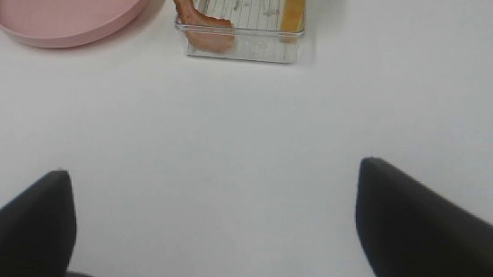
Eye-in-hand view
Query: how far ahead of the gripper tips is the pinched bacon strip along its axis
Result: 34.7cm.
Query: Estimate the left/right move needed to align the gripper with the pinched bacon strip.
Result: 1.9cm to the right.
